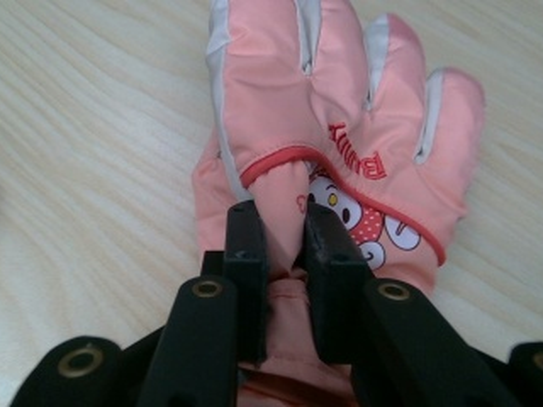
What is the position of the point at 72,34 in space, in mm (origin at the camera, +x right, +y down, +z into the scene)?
(-99, -84, 174)

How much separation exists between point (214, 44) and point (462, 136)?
82 mm

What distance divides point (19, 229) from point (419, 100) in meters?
0.15

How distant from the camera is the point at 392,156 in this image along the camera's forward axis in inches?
4.63

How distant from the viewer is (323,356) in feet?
0.25

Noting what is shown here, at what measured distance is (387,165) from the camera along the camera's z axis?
4.59 inches

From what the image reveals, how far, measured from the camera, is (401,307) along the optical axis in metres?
0.07

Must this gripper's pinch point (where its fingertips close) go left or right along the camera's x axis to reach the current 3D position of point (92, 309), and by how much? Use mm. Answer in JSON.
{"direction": "left", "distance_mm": 64}

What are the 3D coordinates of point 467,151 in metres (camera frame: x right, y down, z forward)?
(0.062, -0.016, 0.121)

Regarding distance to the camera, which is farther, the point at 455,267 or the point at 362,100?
the point at 455,267

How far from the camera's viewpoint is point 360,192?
4.39 inches

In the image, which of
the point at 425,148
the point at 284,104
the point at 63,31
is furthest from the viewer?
the point at 63,31

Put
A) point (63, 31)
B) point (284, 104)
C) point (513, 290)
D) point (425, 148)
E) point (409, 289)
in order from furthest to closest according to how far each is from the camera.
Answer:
1. point (63, 31)
2. point (513, 290)
3. point (425, 148)
4. point (284, 104)
5. point (409, 289)

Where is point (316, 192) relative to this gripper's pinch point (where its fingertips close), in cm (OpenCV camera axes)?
(1.4, -1.0, 0.0)

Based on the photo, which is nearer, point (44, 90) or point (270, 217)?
point (270, 217)

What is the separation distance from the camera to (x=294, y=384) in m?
0.08

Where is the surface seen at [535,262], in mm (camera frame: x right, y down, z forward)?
(105, 23, 155)

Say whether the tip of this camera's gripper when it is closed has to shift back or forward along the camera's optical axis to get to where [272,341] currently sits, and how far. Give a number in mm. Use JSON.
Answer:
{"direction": "back", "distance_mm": 35}

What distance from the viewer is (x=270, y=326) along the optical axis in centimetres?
8.0

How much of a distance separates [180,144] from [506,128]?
150mm

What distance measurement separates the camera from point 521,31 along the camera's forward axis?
0.21m

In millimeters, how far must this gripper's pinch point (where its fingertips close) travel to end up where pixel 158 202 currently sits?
57

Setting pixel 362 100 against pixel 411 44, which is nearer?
pixel 362 100

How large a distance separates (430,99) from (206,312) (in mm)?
108

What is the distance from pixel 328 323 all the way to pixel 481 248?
10.8 centimetres

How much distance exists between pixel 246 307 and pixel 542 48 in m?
0.22

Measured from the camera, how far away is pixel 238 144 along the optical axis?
3.64 inches
